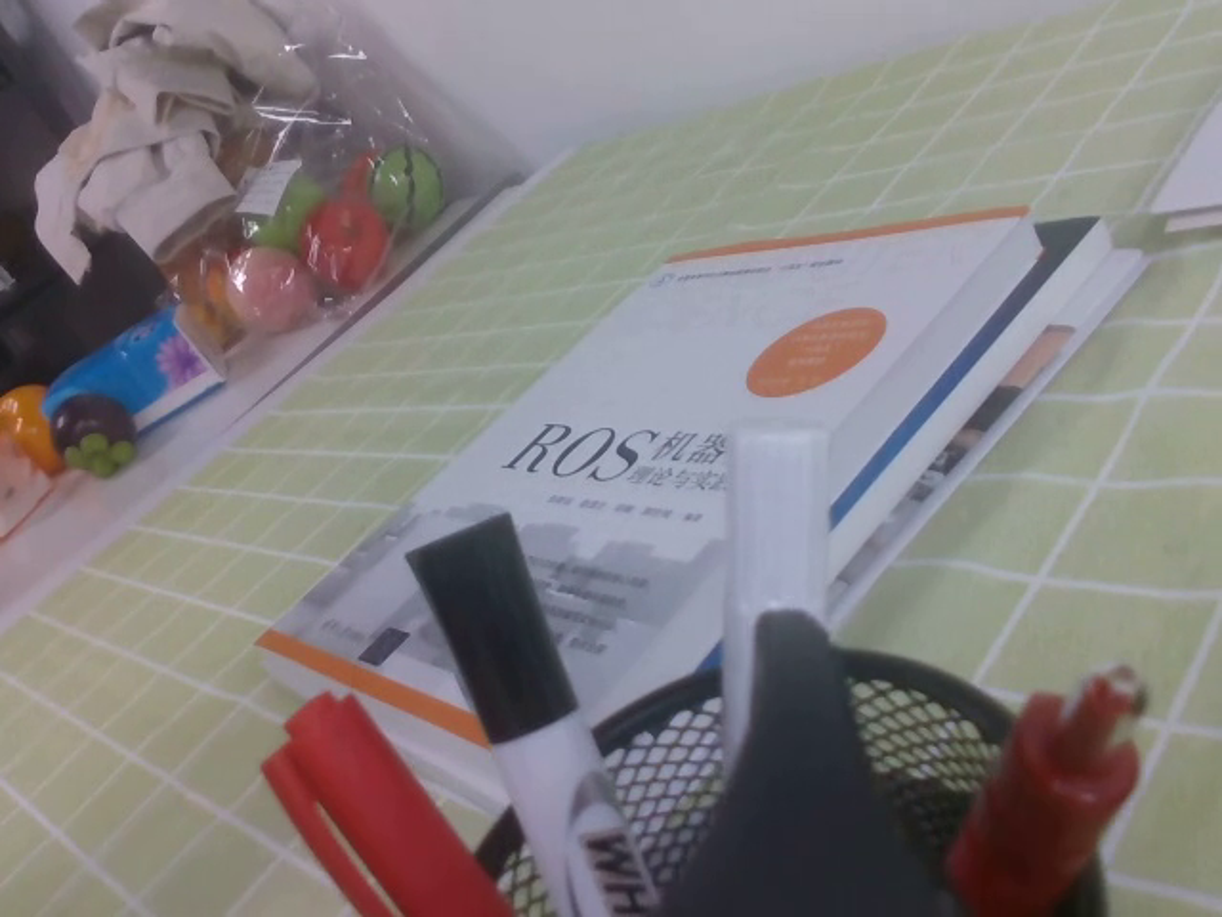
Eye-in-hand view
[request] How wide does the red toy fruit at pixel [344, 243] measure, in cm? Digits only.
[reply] 8.0
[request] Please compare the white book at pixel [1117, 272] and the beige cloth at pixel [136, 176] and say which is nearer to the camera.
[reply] white book
